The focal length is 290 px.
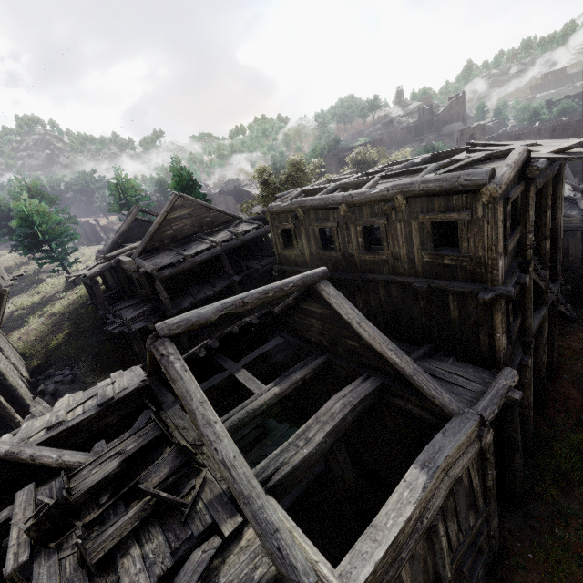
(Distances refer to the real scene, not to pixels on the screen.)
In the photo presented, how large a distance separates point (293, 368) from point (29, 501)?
7.11 m

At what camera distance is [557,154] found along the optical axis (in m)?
8.02

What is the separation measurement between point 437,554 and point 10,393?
20125 mm

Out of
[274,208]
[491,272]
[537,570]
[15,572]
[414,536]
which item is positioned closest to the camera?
[414,536]

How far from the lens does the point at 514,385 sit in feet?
24.8

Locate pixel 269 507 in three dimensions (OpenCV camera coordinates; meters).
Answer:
(-0.37, 3.59, 4.83)

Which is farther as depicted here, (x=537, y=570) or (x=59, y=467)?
(x=537, y=570)

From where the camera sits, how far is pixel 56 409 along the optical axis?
10703 mm

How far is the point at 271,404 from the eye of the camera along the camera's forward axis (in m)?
8.43

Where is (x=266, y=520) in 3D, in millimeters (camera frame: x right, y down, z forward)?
(-403, 3687, 4691)

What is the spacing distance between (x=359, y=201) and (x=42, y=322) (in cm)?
2859

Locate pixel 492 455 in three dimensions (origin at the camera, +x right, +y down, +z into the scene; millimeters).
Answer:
(4748, 3865, 6891)

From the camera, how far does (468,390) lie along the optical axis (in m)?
7.44

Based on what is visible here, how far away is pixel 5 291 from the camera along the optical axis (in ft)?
48.5

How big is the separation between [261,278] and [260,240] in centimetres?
454

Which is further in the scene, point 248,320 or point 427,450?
point 248,320

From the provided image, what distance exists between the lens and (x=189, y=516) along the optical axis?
5598 mm

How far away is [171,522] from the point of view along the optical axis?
5.61m

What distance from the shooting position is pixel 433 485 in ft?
17.6

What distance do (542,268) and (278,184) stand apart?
19.6 metres

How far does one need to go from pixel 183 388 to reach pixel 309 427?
3140 millimetres

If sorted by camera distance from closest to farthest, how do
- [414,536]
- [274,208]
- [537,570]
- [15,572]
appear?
[414,536] < [15,572] < [537,570] < [274,208]

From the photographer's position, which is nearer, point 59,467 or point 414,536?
point 414,536
